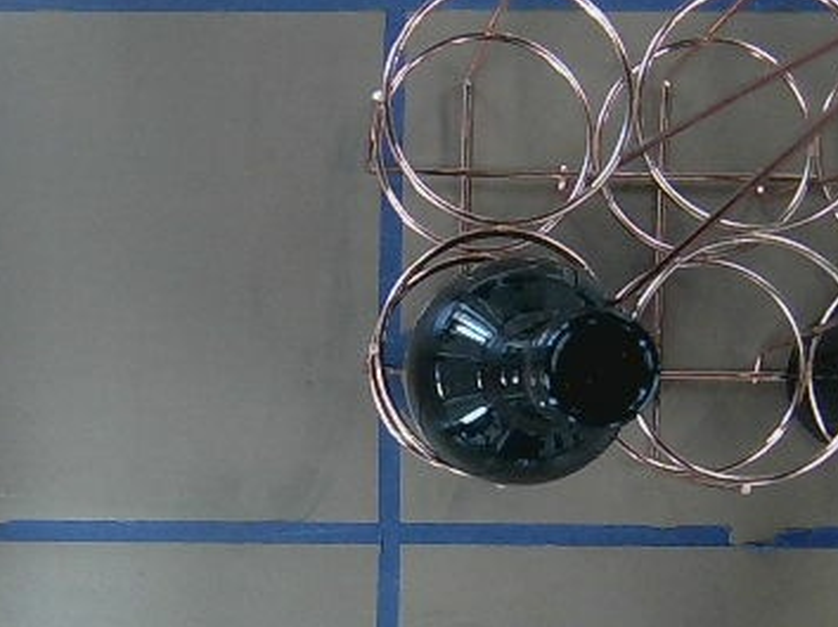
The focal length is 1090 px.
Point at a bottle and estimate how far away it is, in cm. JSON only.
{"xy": [526, 372], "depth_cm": 25.7}
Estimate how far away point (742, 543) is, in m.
0.496
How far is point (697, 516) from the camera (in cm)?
49.5
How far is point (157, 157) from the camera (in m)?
0.492
